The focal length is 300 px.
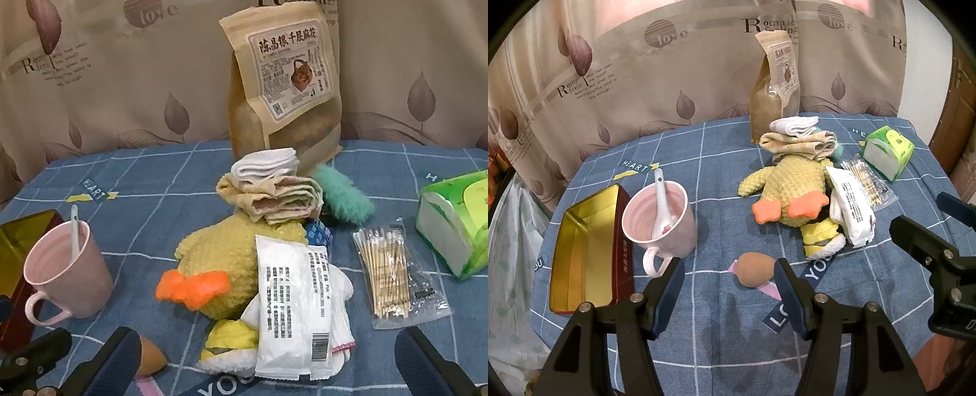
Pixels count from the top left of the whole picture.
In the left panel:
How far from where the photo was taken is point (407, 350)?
0.082 metres

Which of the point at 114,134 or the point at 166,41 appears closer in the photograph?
the point at 166,41

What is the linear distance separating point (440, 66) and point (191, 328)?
51.1 centimetres

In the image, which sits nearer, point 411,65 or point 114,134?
point 411,65

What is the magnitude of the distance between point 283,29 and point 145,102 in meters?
0.336

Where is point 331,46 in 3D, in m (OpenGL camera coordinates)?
(0.122, 0.226, -0.389)

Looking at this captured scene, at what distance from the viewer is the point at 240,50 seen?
29.8 cm

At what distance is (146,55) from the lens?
0.491 m

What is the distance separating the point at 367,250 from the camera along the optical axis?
28.2cm

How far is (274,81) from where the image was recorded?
0.346m

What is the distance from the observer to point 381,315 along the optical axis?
9.29 inches

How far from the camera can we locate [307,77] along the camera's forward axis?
1.243 feet

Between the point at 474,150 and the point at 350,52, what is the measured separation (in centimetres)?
28.3

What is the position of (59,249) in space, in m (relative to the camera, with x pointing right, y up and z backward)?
(-0.231, -0.055, -0.321)

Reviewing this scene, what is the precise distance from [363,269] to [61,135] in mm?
730

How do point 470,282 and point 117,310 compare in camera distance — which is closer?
point 470,282

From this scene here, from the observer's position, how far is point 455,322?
214 mm
